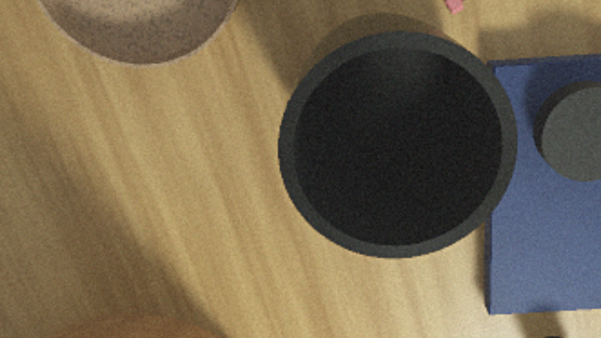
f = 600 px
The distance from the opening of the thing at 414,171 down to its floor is 55 mm.
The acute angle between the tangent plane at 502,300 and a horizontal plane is 0 degrees.
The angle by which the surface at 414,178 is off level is 87 degrees.
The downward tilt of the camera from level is 69 degrees.
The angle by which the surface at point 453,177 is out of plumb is 1 degree.
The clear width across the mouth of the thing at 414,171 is 47 mm.
